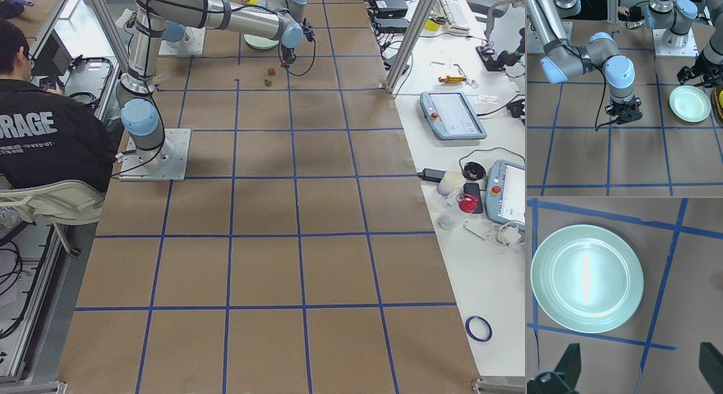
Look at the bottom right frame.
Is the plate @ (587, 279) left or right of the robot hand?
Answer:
left
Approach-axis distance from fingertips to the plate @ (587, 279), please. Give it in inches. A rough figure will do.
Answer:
9
